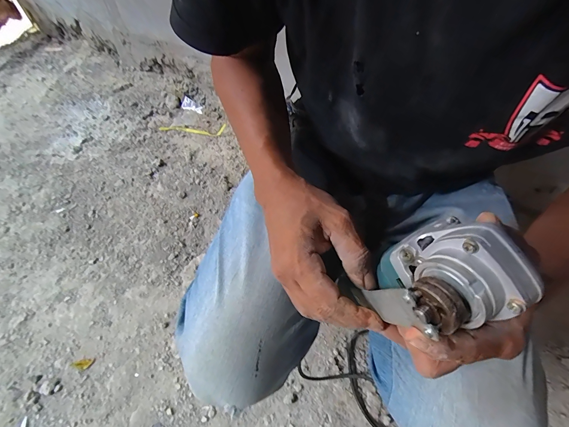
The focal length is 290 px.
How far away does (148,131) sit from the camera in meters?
1.011

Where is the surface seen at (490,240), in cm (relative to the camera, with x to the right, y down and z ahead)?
(10.8, 1.4, 15.2)

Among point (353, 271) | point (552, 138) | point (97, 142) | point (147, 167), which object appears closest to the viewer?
point (353, 271)

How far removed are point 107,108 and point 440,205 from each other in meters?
1.199

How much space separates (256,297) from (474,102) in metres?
0.253

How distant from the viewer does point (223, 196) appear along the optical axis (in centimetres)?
83.6

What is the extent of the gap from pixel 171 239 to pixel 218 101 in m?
0.598

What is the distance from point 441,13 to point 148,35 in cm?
111.7

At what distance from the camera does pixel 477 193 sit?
373 millimetres

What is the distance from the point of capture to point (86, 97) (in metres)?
1.139

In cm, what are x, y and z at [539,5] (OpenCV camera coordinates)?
(14.4, -11.7, 16.5)

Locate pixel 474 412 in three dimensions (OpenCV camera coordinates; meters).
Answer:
(0.144, 0.151, 0.222)

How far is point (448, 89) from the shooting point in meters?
0.219

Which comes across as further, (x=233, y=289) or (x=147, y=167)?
(x=147, y=167)

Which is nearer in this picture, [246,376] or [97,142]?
[246,376]

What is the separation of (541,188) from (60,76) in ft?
5.575

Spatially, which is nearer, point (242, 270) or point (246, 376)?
point (246, 376)

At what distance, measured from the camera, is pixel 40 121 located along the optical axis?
3.526 feet

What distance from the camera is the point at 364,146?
29.6 cm

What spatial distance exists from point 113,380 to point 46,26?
1495 millimetres

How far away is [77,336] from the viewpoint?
2.099ft

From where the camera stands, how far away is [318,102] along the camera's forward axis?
312 millimetres

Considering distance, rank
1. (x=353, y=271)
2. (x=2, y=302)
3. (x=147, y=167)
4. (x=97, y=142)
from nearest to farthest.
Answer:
(x=353, y=271)
(x=2, y=302)
(x=147, y=167)
(x=97, y=142)
